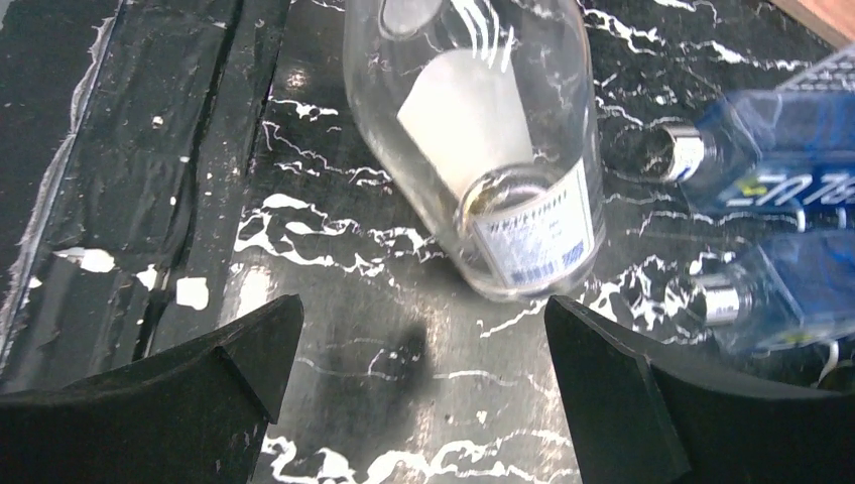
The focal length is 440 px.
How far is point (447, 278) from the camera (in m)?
0.28
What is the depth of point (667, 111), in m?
0.34
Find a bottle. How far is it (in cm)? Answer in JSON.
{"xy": [761, 158], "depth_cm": 24.6}
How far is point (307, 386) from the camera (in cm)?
25.2
